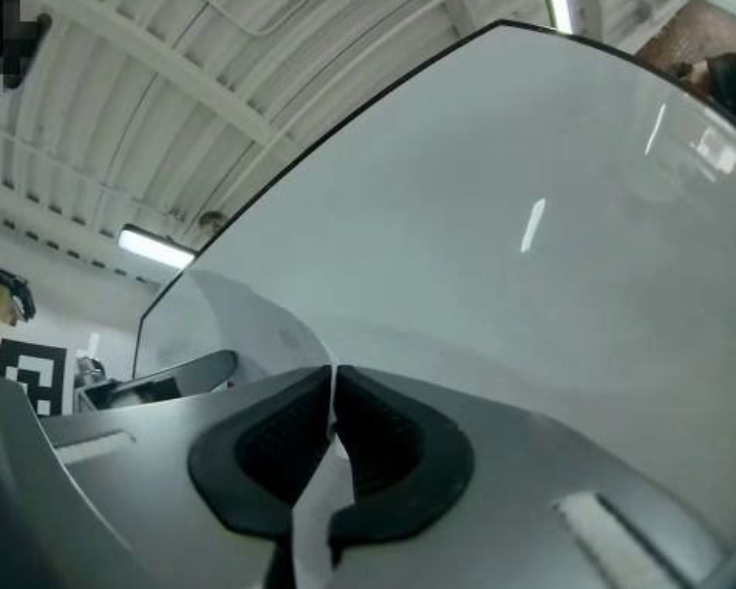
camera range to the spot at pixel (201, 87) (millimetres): 688
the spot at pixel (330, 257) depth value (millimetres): 256
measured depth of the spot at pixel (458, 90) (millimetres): 234
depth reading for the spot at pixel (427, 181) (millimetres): 225
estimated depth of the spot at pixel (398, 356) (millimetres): 196
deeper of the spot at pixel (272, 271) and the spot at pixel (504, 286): spot at pixel (272, 271)
